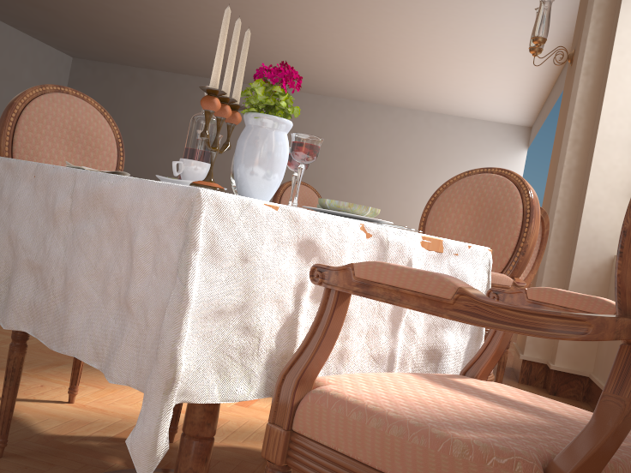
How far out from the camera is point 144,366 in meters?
1.10

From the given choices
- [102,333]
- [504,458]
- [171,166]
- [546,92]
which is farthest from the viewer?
[171,166]

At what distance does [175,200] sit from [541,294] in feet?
2.22

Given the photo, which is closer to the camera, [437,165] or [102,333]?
[102,333]

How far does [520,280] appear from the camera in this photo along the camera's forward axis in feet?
6.84

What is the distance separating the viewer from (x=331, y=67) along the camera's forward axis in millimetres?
15750

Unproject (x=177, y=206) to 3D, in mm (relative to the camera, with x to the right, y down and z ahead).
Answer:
(-199, -44, 1093)

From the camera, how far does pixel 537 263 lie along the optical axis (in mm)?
3402

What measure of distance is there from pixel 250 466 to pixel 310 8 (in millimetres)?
10604

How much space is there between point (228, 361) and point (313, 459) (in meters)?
0.19

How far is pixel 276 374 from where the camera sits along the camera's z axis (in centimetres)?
121

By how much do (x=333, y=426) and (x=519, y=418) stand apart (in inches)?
11.1

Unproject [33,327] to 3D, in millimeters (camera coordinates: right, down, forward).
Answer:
(-499, 162, 1356)

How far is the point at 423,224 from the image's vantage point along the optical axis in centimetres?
235

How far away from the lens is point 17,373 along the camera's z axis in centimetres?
175

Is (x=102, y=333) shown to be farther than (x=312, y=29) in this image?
No

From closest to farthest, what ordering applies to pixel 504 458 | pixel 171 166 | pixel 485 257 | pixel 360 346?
pixel 504 458
pixel 360 346
pixel 485 257
pixel 171 166

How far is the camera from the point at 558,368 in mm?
4048

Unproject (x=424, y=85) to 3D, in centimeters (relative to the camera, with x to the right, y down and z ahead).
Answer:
(228, -316, 1579)

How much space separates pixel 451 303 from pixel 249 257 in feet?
1.11

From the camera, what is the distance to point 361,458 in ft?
3.27

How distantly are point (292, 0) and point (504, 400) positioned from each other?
11.0 metres

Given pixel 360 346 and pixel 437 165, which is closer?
pixel 360 346
